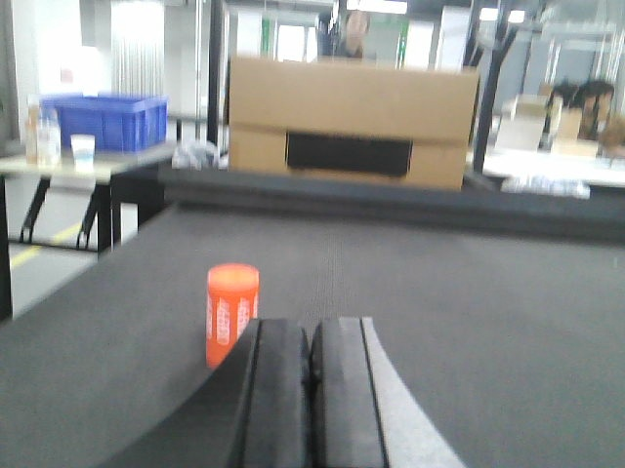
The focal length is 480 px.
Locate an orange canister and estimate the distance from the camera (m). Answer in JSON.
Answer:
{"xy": [232, 314], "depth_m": 0.412}

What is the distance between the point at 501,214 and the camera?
916mm

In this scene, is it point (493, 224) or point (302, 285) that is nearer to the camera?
point (302, 285)

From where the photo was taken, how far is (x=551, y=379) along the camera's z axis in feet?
1.478

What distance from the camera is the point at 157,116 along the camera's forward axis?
5.753ft

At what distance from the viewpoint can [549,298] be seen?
63.4 centimetres

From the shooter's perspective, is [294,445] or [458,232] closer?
[294,445]

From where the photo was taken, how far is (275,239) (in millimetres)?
804

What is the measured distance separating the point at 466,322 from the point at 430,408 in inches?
7.09

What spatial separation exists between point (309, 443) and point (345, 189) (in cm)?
84.8

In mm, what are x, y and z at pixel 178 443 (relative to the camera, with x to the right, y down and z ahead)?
(-18, 33, 70)

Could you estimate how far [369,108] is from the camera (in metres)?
0.901

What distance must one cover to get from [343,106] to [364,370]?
0.845 meters

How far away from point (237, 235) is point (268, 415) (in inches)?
29.04

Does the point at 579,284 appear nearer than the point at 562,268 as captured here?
Yes

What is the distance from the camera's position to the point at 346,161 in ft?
3.061

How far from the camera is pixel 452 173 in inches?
37.09

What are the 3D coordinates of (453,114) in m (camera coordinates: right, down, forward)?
(0.283, -0.187, 0.906)
